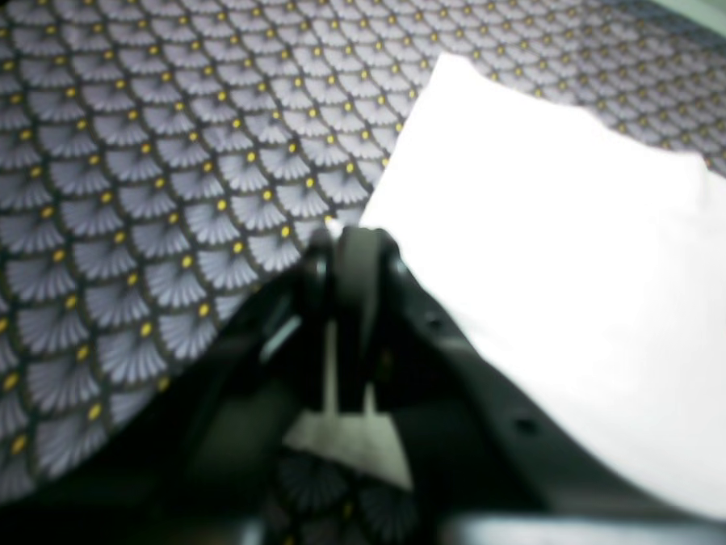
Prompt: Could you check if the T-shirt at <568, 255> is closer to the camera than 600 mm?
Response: Yes

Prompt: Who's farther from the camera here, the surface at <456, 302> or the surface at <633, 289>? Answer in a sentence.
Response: Of the surface at <456, 302> and the surface at <633, 289>, the more remote from the camera is the surface at <633, 289>.

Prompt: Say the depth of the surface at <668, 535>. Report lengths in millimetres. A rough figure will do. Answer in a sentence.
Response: Seen from the camera, the surface at <668, 535> lies at a depth of 40 mm.

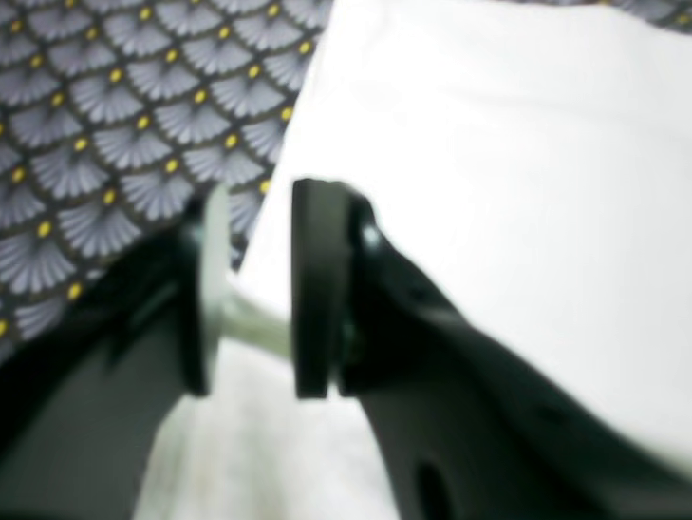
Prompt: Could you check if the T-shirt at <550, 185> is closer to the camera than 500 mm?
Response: Yes

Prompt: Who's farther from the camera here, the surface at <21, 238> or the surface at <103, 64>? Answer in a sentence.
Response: Of the surface at <21, 238> and the surface at <103, 64>, the more remote from the camera is the surface at <103, 64>.

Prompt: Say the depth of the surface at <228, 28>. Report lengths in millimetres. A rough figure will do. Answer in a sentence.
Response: Seen from the camera, the surface at <228, 28> lies at a depth of 239 mm.

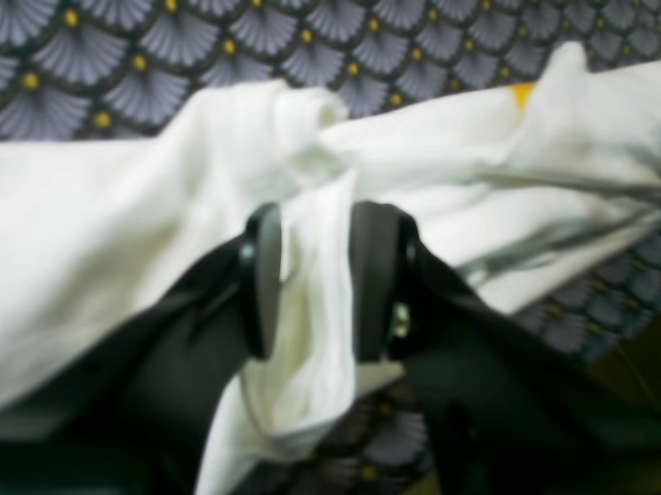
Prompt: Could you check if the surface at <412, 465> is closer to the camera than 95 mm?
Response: No

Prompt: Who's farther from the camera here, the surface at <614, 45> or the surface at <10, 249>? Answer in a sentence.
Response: Of the surface at <614, 45> and the surface at <10, 249>, the more remote from the camera is the surface at <614, 45>.

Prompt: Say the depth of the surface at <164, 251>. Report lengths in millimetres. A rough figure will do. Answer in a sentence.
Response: Seen from the camera, the surface at <164, 251> lies at a depth of 133 mm.

